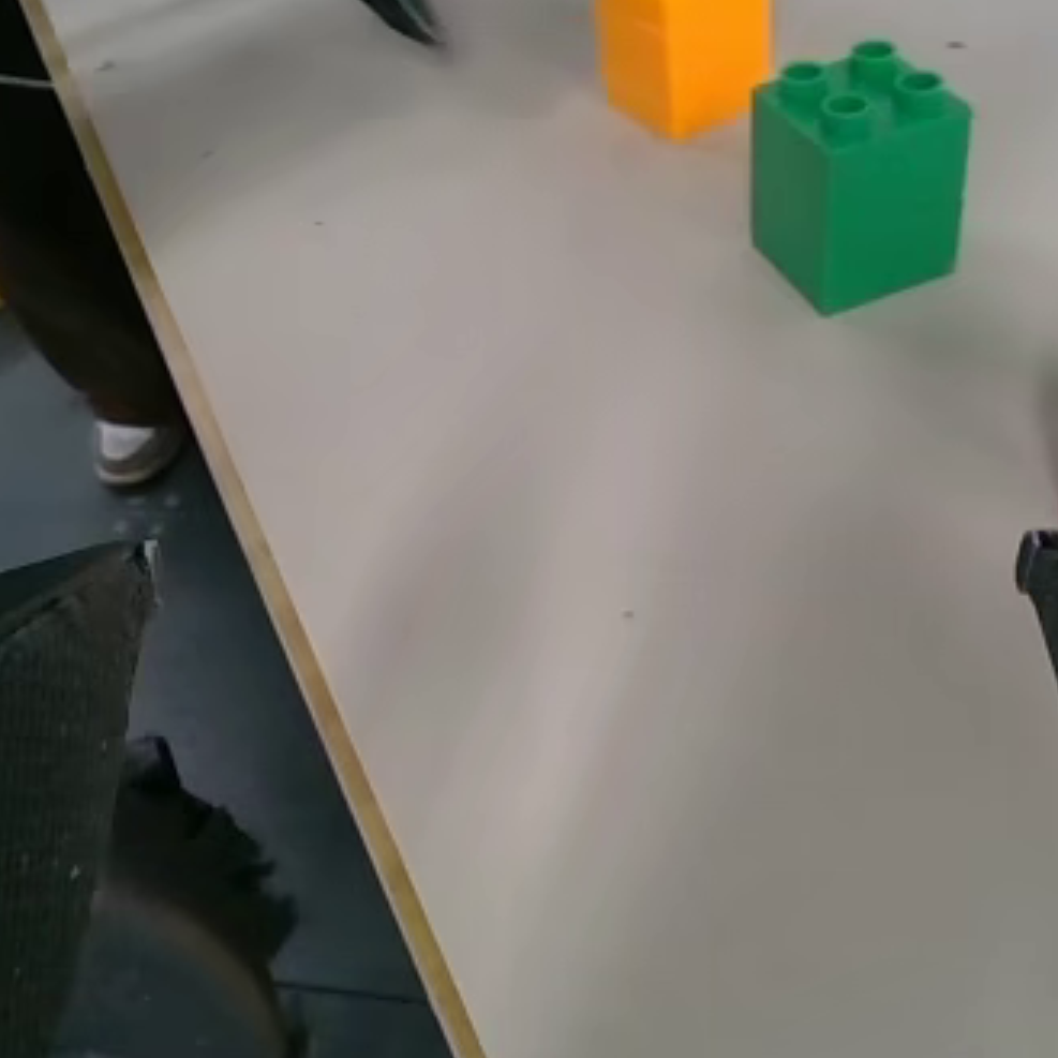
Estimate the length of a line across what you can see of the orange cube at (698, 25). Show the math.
Real size ≈ 4.2 cm
Endpoints: (599, 25), (770, 25)
Size in the image = 770 − 599 = 171 px
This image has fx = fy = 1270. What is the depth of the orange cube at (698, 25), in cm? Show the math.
Distance from the camera = focal length × real size / size in the image = 1270 × 4.2 / 171 = 31.2 cm
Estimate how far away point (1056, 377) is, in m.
0.235
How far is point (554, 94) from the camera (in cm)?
33.9
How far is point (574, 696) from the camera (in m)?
0.199
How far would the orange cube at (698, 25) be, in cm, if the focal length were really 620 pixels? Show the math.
Distance from the camera = focal length × real size / size in the image = 620 × 4.2 / 171 = 15.2 cm
